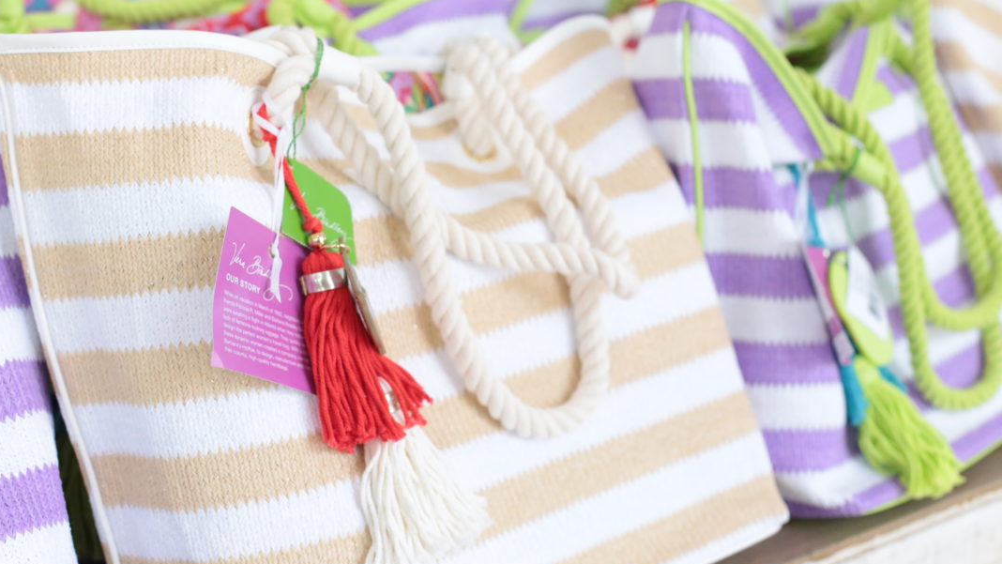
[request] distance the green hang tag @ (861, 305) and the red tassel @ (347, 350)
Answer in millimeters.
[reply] 390
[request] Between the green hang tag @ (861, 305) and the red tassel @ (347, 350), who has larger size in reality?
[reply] red tassel
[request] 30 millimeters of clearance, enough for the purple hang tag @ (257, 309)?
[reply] no
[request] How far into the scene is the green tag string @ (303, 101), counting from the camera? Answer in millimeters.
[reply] 848
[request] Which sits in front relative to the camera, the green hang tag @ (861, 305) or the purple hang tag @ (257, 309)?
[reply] purple hang tag
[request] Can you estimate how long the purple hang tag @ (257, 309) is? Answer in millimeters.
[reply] 92
